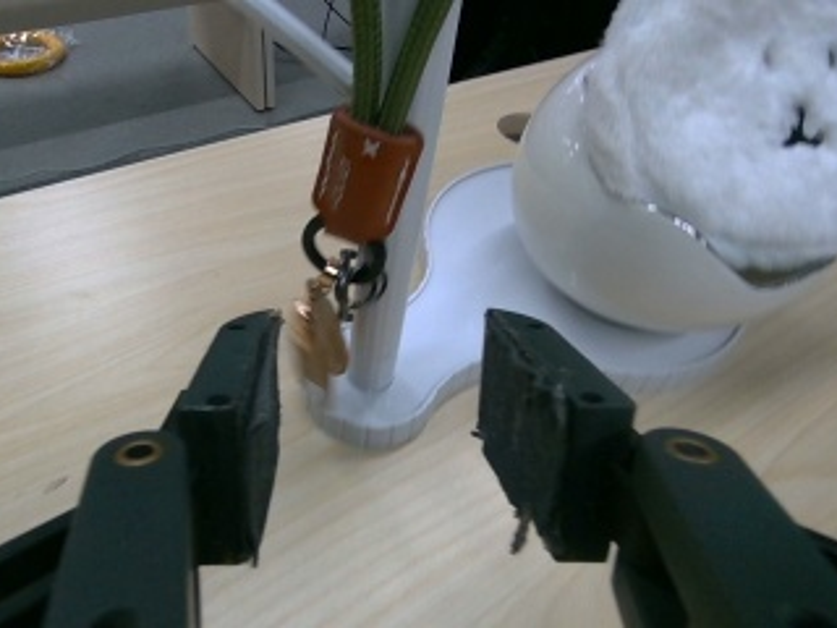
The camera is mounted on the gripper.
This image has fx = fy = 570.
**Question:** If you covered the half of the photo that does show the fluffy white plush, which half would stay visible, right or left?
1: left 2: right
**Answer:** 1

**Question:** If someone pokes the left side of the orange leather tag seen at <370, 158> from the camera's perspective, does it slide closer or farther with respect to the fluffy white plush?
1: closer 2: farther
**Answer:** 1

